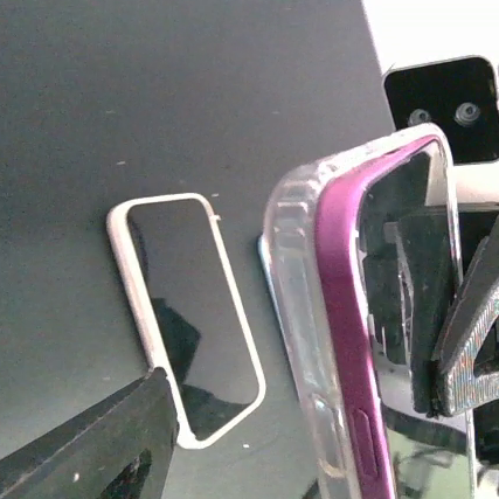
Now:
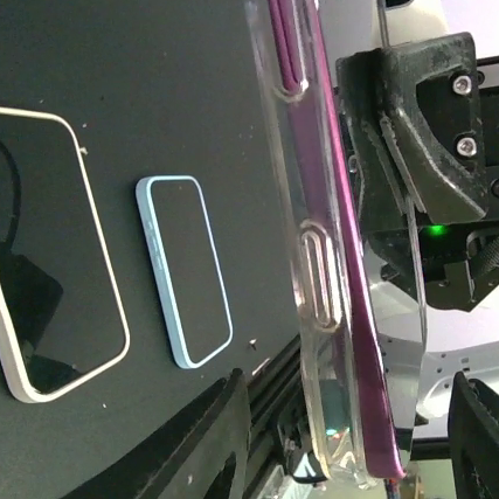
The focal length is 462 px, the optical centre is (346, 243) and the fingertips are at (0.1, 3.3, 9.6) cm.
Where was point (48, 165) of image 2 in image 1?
[187, 236]
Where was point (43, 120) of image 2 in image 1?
[184, 201]
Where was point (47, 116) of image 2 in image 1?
[187, 196]
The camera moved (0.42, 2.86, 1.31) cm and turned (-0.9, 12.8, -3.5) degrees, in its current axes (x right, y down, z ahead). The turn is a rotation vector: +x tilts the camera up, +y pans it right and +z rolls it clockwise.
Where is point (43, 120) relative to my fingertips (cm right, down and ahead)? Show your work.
Same point in image 1: (184, 201)
Lens distortion: small
Corrected for the turn = (184, 201) rotated by (0.9, -12.8, 3.5) degrees = (59, 174)
Parallax in y = 174 − 120 = 54 px
Pixels from centre = 174 − 243 = -69 px
Depth = (focal length × move down − pixels from centre × move ahead) ÷ parallax = (462 × 2.86 − (-69) × 1.31) ÷ 54 = (1321.32 − (-90.39)) ÷ 54 = 1411.71 ÷ 54 = 26.1 cm
Right of the camera ≈ -17.4 cm
Down from the camera ≈ -7.0 cm
From the fingertips = (right, down, depth) − fingertips = (-17.4, -7.0, 26.1) − (0.1, 3.3, 9.6) = (-17.5, -10.3, 16.5) cm
Between the fingers? no
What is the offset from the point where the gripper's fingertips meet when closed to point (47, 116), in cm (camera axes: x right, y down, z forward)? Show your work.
Same point in image 1: (187, 196)
Lens distortion: small
Corrected for the turn = (187, 196) rotated by (0.9, -12.8, 3.5) degrees = (63, 169)
Parallax in y = 169 − 116 = 53 px
Pixels from centre = 169 − 243 = -74 px
Depth = (focal length × move down − pixels from centre × move ahead) ÷ parallax = (462 × 2.86 − (-74) × 1.31) ÷ 53 = (1321.32 − (-96.94)) ÷ 53 = 1418.26 ÷ 53 = 26.8 cm
Right of the camera ≈ -17.6 cm
Down from the camera ≈ -7.5 cm
From the fingertips = (right, down, depth) − fingertips = (-17.6, -7.5, 26.8) − (0.1, 3.3, 9.6) = (-17.7, -10.8, 17.2) cm
Between the fingers? no
